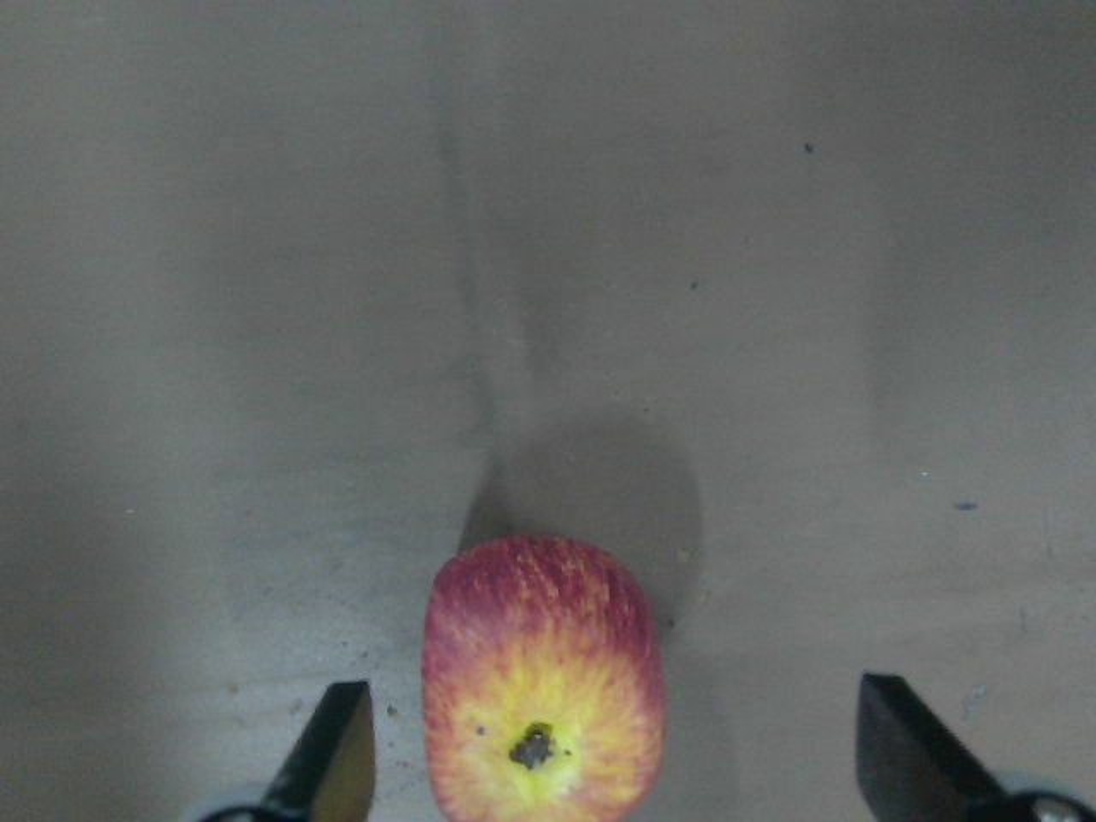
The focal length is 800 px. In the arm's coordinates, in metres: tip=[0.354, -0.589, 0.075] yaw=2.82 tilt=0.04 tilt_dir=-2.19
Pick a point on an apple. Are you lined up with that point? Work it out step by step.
Apple: pixel (542, 668)
Going straight down, the gripper lands at: (606, 675)
Offset right in the picture ≈ -0.013 m
Offset up in the picture ≈ 0.002 m
Picture right, in the arm's axes = (cos(yaw), sin(yaw)) = (cos(2.82), sin(2.82)) = (-0.949, 0.316)
Picture up, in the arm's axes = (-sin(yaw), cos(yaw)) = (-0.316, -0.949)
Move = offset right · picture right + offset up · picture up = -0.013 · (-0.949, 0.316) + 0.002 · (-0.316, -0.949) = (0.012, -0.006) m
Target = tip + move = (0.354, -0.589) + (0.012, -0.006) = (0.366, -0.595) m
Distance to move = √(0.012² + (-0.006)²) = 0.013 m
Lined up (within 0.02 m)? 0.013 < 0.02, so yes
